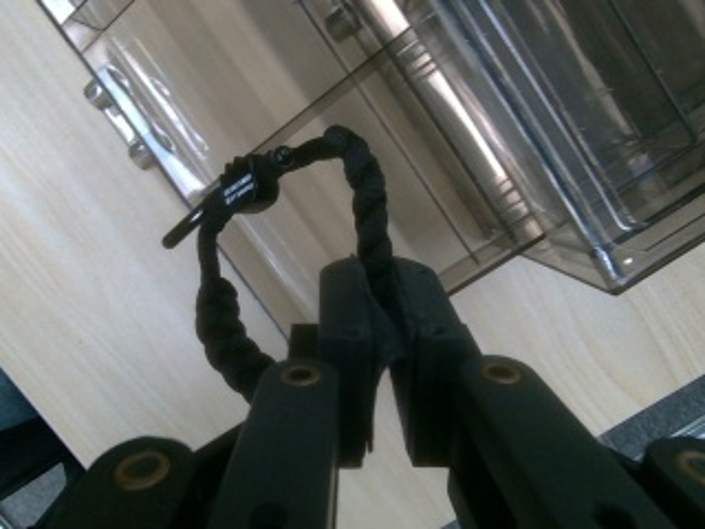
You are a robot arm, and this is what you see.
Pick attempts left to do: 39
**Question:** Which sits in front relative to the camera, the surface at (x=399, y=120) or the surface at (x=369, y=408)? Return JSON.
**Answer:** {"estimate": "surface at (x=369, y=408)"}

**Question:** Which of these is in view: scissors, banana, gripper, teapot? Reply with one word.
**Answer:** Gripper

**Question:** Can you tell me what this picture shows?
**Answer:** A black gripper holds a twisted black cord loop above a pale wood-grain surface, next to a clear plastic container.

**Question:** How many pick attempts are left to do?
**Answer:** There are 39 pick attempts left to do.

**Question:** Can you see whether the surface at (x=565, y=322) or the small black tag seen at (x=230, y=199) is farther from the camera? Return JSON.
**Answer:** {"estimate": "surface at (x=565, y=322)"}

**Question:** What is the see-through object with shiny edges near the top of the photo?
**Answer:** It looks like a clear plastic container or set of drawers.

